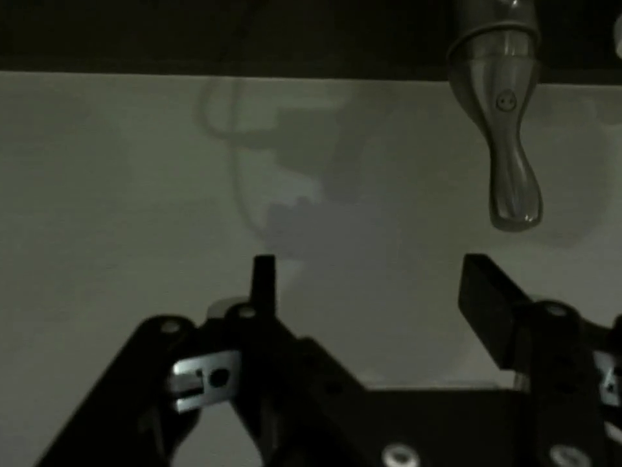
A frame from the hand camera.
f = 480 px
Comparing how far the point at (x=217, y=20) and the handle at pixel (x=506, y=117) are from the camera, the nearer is the handle at pixel (x=506, y=117).
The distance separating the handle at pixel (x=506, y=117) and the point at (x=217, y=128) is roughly 0.214 metres.
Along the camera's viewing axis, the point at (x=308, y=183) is 0.370 metres out.
